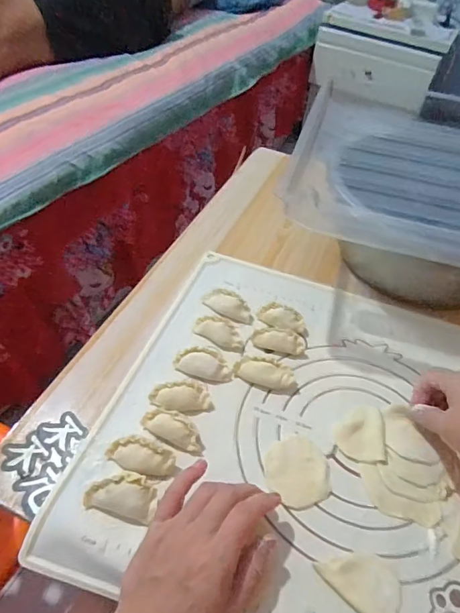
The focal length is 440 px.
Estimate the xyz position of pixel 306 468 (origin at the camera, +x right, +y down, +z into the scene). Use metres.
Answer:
(0.069, 0.145, 0.399)

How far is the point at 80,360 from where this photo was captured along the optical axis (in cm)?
46.8

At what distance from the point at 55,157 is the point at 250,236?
438 millimetres

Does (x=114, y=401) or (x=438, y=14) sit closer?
(x=114, y=401)

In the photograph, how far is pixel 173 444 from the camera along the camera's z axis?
39.6cm

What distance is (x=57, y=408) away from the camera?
428 millimetres

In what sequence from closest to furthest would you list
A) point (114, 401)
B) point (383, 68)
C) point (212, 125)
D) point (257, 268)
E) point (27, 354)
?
point (114, 401) → point (257, 268) → point (27, 354) → point (212, 125) → point (383, 68)

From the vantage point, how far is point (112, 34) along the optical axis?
3.815ft

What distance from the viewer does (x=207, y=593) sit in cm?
28.9

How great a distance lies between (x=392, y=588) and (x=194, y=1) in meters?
1.67

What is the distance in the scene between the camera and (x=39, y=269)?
84.7 centimetres

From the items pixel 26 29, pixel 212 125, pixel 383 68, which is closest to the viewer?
pixel 26 29

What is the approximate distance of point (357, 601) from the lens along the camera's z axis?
0.33m

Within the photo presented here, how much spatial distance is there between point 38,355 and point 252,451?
2.141 feet

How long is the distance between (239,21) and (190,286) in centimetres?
130.7

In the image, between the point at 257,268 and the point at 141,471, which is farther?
the point at 257,268

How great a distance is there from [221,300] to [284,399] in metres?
0.14

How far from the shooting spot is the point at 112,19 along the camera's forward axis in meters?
1.15

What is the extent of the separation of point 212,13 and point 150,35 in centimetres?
39.3

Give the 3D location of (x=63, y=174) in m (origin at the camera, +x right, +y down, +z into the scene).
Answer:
(-0.309, -0.246, 0.824)

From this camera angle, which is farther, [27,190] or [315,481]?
[27,190]

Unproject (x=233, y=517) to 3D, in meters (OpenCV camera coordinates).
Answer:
(0.002, 0.150, 0.317)

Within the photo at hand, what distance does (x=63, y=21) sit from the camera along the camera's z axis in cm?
106.6
